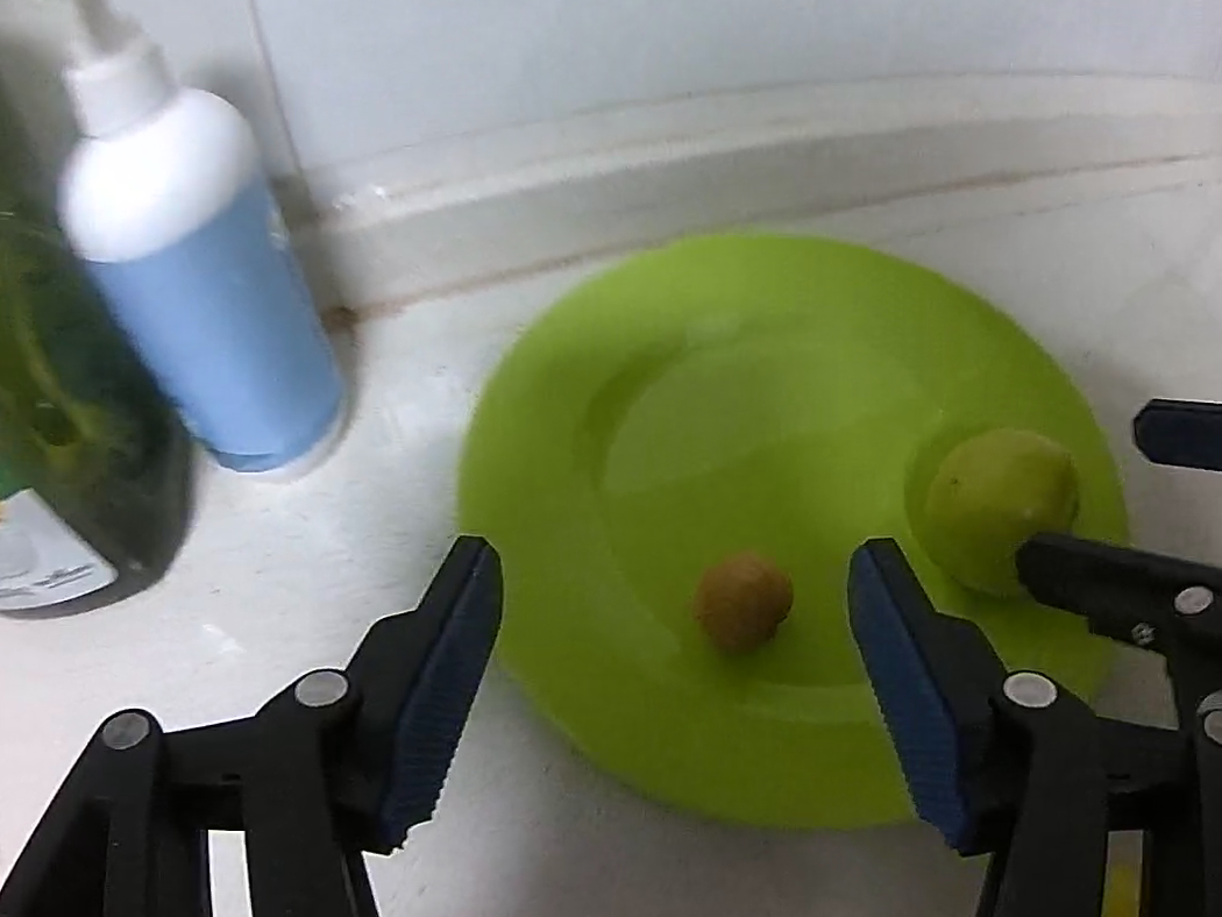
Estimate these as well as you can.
Operator: In the image, which direction should the small green fruit @ 1003,484 be nudged to increase its distance from the small brown round fruit @ 744,595, left or right?
Options: left | right
Robot: right
Operator: Sweeping the gripper from the image's right edge toward its left edge, which object does it meet first, the small green fruit @ 1003,484 or the small brown round fruit @ 744,595?
Options: the small green fruit | the small brown round fruit
Robot: the small green fruit
